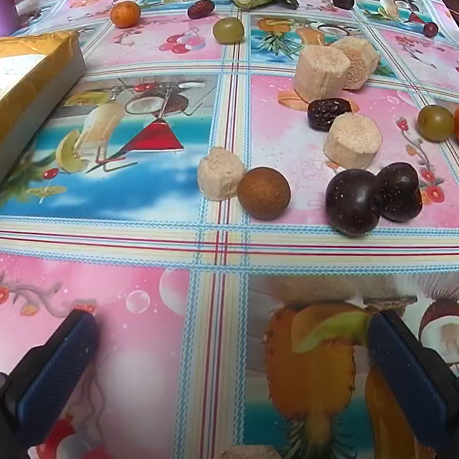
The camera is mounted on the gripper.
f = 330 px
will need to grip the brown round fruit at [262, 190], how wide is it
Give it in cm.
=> 2 centimetres
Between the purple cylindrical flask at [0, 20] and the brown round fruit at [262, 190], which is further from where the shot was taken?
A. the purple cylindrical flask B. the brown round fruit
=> A
